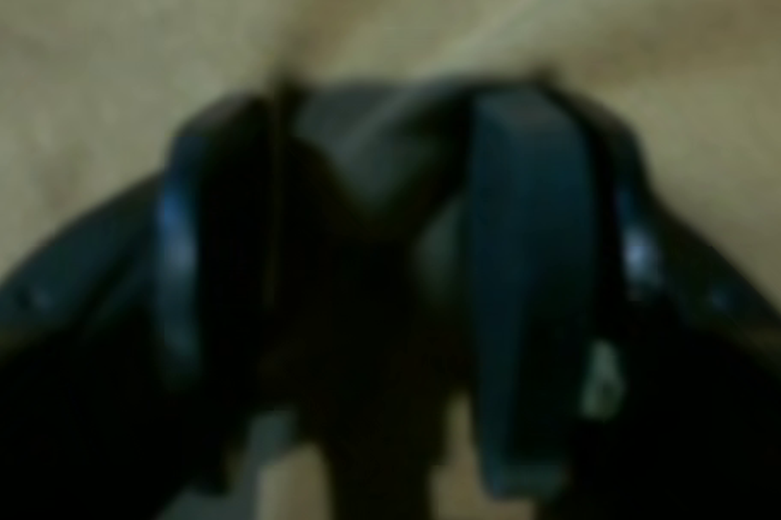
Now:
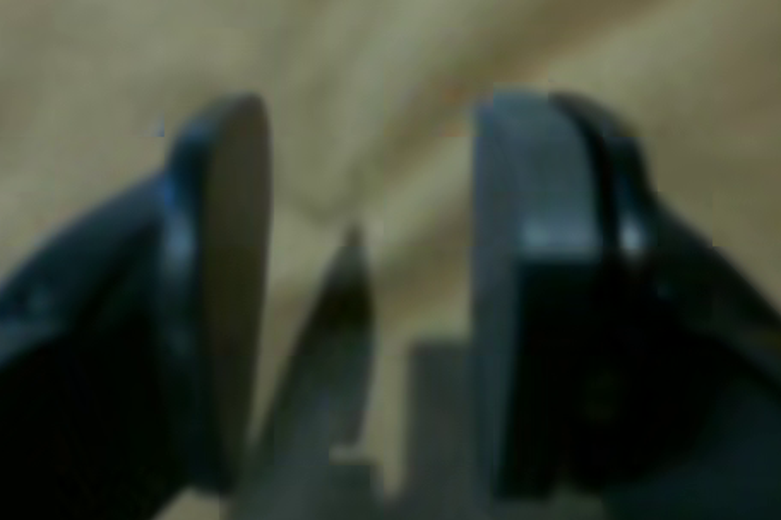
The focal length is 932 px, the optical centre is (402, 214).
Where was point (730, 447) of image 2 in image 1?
on the gripper
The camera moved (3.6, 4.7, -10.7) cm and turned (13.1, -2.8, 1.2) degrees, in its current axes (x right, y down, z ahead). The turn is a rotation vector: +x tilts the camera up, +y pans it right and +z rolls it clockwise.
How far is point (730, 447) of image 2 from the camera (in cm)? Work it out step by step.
Match in image 1: it moves with the camera, so can't triangulate
Depth by eye: about 7.7 cm
